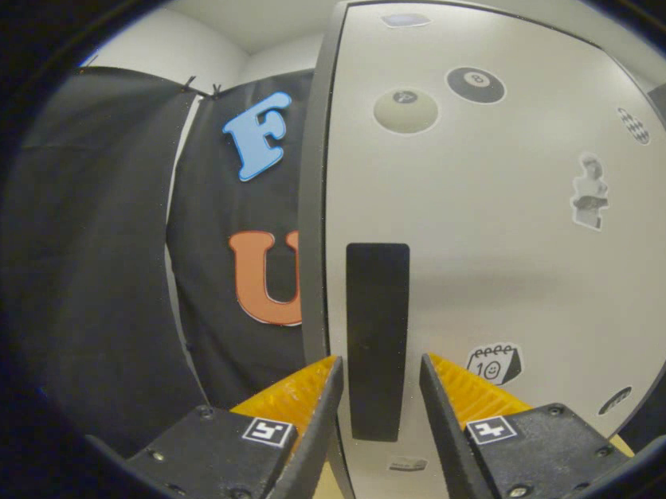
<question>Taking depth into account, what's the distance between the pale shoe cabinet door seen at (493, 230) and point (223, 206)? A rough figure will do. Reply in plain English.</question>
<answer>Roughly 78 centimeters in a straight line.</answer>
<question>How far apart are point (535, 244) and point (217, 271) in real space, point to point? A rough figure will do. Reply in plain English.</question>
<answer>Around 79 centimeters, point to point.</answer>
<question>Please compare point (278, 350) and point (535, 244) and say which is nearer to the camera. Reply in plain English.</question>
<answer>It looks like point (535, 244) is nearer.</answer>
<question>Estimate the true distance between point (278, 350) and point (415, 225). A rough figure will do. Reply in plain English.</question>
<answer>Somewhere around 65 centimeters.</answer>
